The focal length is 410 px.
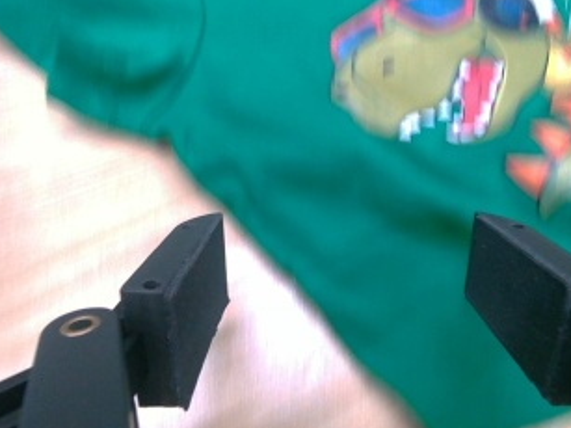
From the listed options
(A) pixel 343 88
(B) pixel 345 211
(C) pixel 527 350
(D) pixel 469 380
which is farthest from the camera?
(A) pixel 343 88

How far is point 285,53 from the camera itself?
155 millimetres

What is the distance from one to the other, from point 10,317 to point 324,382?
0.301 ft

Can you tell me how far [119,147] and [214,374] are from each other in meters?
0.085

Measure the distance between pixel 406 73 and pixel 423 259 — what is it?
7.9 centimetres

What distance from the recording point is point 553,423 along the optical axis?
0.092m

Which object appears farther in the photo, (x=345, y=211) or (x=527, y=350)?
(x=345, y=211)

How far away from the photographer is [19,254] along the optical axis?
0.418ft

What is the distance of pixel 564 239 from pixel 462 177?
35 millimetres

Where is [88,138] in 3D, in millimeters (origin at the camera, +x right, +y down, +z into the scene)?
(-70, -27, 147)

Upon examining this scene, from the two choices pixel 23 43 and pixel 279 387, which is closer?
pixel 279 387

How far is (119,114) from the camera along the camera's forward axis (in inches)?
5.94

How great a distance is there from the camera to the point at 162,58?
156 mm

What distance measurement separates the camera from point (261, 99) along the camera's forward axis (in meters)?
0.140

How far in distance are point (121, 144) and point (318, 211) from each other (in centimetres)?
7.8

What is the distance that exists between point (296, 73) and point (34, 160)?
9.7 centimetres

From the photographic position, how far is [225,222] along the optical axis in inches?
4.83

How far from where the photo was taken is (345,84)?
14.7cm

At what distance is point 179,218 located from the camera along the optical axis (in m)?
0.133

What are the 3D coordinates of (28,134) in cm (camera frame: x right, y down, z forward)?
(-9.1, -2.8, 14.7)

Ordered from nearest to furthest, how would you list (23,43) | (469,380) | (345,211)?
(469,380), (345,211), (23,43)

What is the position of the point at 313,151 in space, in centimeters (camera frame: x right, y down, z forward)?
(0.9, -1.9, 12.5)
